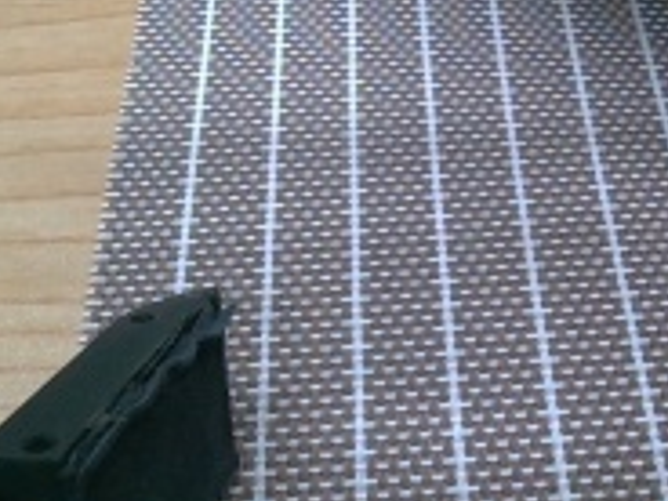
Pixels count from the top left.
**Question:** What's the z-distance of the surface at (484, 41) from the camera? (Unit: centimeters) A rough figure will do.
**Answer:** The depth is 14 centimeters.

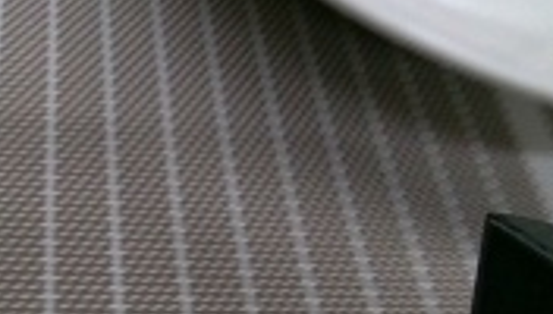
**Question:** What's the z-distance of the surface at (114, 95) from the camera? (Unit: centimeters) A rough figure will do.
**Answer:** The depth is 15 centimeters.

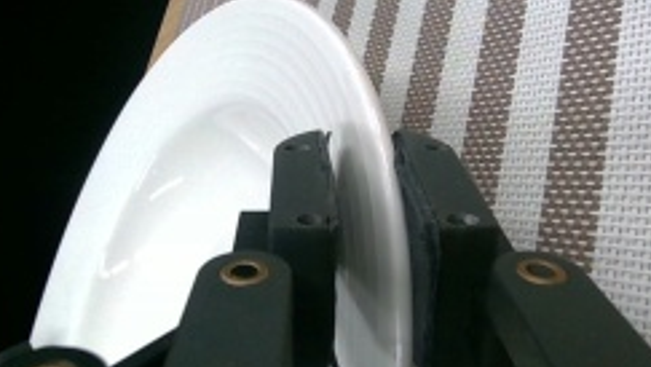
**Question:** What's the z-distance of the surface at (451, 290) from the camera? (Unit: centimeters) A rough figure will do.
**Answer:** The depth is 8 centimeters.

